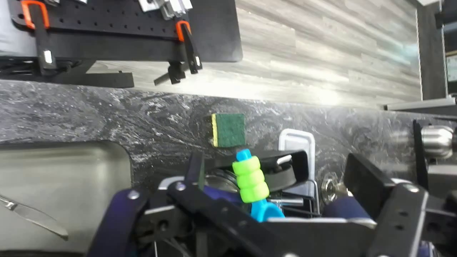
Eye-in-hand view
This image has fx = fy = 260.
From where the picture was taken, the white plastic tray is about 71.1 centimetres away.
